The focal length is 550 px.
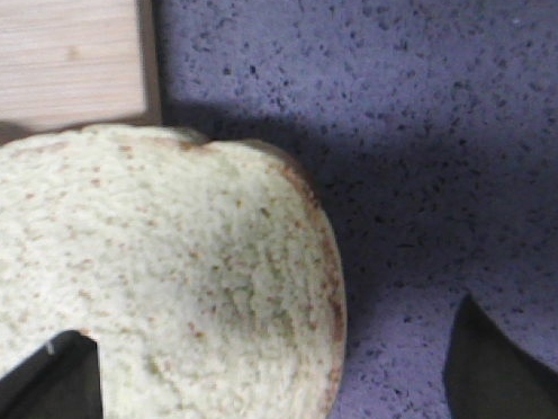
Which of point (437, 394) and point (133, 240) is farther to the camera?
point (437, 394)

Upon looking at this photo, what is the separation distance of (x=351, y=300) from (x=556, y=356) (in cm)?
7.0

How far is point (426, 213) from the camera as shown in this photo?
19.0cm

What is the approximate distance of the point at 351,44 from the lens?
18.6 cm

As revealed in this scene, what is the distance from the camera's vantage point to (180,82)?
192 mm

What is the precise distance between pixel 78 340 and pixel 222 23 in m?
0.12

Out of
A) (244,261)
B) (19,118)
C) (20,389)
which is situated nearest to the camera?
(20,389)

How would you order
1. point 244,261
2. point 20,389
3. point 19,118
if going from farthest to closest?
point 19,118 > point 244,261 > point 20,389

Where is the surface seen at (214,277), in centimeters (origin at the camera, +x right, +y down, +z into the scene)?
(-1.9, 2.0, 16.4)

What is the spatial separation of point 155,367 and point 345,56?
118 mm

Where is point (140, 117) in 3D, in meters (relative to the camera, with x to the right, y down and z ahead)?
(-0.045, -0.030, 0.178)

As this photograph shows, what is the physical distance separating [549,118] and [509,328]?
70 millimetres

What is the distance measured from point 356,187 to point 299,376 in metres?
0.07

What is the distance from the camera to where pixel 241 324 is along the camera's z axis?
16.5cm

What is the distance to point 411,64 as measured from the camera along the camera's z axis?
0.18 meters

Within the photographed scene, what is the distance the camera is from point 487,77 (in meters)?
0.18

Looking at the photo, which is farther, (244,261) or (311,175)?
(311,175)

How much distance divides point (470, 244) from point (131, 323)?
114 mm

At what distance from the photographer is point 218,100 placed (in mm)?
192

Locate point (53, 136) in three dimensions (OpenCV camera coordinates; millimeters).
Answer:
(-68, -22, 165)

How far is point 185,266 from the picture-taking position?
0.17m

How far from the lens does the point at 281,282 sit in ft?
0.53

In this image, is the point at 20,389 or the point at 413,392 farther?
the point at 413,392
